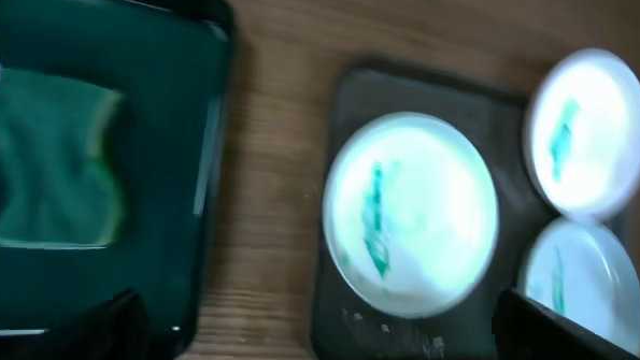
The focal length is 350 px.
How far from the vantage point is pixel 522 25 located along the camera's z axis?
1.351 feet

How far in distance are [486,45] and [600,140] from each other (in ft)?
0.611

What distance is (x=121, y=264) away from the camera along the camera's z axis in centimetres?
26.0

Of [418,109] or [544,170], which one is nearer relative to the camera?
[418,109]

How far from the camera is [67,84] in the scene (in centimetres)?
24.9

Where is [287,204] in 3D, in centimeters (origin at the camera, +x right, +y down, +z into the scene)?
(-2.8, 2.2, 30.7)

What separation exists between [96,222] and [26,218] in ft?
0.141

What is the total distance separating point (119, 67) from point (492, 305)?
1.363ft

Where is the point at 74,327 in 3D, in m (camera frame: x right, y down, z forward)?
(-0.050, 0.030, 0.070)

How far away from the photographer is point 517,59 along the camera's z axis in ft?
1.333

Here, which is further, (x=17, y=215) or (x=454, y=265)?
(x=454, y=265)

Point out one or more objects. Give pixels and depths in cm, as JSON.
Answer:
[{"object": "green-and-yellow sponge", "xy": [50, 167], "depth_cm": 24.7}]

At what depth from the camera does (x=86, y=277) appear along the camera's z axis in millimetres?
252

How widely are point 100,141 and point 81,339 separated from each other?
0.228 m

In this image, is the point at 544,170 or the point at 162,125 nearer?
the point at 162,125

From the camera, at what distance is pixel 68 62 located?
0.842 ft

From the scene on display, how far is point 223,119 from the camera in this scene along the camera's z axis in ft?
0.960

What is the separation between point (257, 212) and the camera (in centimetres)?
29.8
